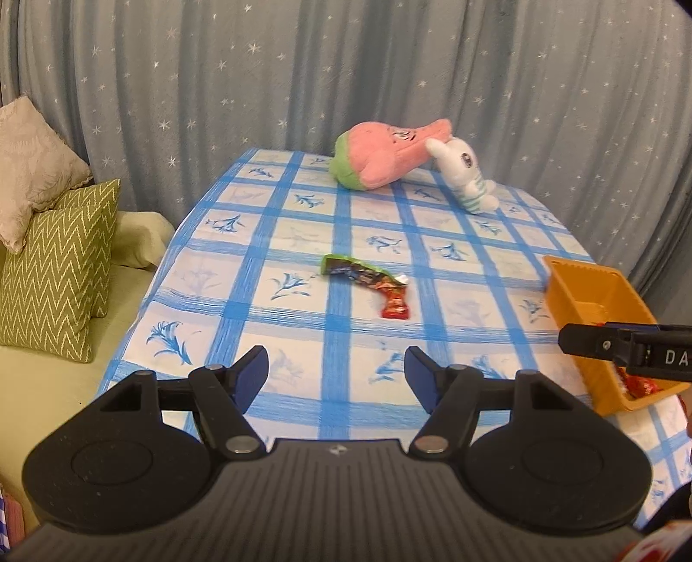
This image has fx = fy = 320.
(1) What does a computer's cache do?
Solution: A cache keeps frequently used data close at hand so it can be accessed faster.
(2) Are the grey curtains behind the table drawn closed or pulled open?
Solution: The grey curtains are drawn closed.
(3) Please tell me the depth of the blue-checked tablecloth located at (299, 242) as seen from the camera.
Solution: The blue-checked tablecloth located at (299, 242) lies at roughly 45.6 cm from the camera.
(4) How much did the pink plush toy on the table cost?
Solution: I can't tell its price.
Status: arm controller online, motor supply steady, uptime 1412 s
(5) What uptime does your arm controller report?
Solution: The arm controller reports an uptime of 1412 s.
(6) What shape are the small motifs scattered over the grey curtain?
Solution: Stars
